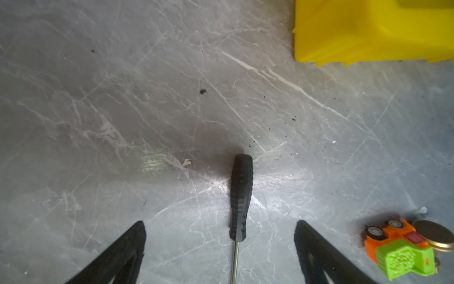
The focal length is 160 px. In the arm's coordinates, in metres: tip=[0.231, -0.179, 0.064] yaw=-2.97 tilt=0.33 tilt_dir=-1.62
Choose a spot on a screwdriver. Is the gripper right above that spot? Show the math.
Screwdriver: pixel (242, 170)
Going straight down, the gripper lands at: (217, 189)
Offset right in the image: about 0.019 m
Offset up in the image: about 0.022 m
Image right, in the arm's axes = (cos(yaw), sin(yaw)) = (cos(-2.97), sin(-2.97)) = (-0.985, -0.171)
Image up, in the arm's axes = (-sin(yaw), cos(yaw)) = (0.171, -0.985)
Move = offset right * image right + offset up * image up = 0.019 * (-0.985, -0.171) + 0.022 * (0.171, -0.985) = (-0.015, -0.025) m
New position = tip + move = (0.231, -0.179) + (-0.015, -0.025) = (0.216, -0.204) m
Length of the move = sqrt((-0.015)^2 + (-0.025)^2) = 0.029 m
Lined up (within 0.02 m)? 0.029 >= 0.02, so no
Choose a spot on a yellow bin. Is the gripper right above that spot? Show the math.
Yellow bin: pixel (349, 32)
Going straight down, the gripper lands at: (217, 189)
Offset right in the image: about 0.059 m
Offset up in the image: about 0.098 m
Image right, in the arm's axes = (cos(yaw), sin(yaw)) = (cos(-2.97), sin(-2.97)) = (-0.985, -0.171)
Image up, in the arm's axes = (-sin(yaw), cos(yaw)) = (0.171, -0.985)
Move = offset right * image right + offset up * image up = 0.059 * (-0.985, -0.171) + 0.098 * (0.171, -0.985) = (-0.041, -0.107) m
New position = tip + move = (0.231, -0.179) + (-0.041, -0.107) = (0.190, -0.286) m
Length of the move = sqrt((-0.041)^2 + (-0.107)^2) = 0.115 m
Lined up (within 0.02 m)? 0.115 >= 0.02, so no
